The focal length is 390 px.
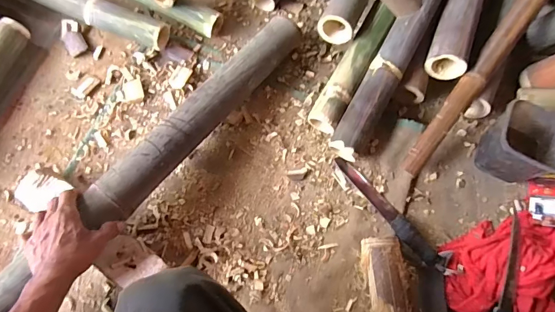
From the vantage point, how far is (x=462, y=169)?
2.573ft

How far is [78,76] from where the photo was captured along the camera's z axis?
79.9 cm

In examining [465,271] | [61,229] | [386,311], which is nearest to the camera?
[61,229]

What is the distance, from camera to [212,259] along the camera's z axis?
692mm

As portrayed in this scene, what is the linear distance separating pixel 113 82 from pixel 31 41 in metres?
0.198

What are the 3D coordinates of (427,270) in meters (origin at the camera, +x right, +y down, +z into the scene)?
(0.265, 0.203, 0.706)

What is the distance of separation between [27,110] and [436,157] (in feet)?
2.685

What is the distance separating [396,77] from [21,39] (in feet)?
2.492

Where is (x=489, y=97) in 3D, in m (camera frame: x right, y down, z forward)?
(0.415, -0.114, 0.777)

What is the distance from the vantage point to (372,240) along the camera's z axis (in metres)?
0.682

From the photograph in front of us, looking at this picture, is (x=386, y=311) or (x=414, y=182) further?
(x=414, y=182)

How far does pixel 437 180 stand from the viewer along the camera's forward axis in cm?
77.3

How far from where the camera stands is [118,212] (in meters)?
0.626

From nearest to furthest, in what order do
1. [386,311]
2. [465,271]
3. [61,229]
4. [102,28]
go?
[61,229] → [386,311] → [465,271] → [102,28]

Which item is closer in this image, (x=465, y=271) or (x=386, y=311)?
(x=386, y=311)

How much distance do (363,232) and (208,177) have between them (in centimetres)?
30.7

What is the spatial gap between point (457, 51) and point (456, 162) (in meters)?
0.216

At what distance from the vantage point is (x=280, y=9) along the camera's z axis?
89.4 cm

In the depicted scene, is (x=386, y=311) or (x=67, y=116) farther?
(x=67, y=116)

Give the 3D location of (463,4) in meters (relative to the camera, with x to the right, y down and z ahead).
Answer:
(0.359, -0.295, 0.763)

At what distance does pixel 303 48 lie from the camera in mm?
873

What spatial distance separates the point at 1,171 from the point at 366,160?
2.280 ft

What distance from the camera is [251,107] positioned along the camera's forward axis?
2.633 ft
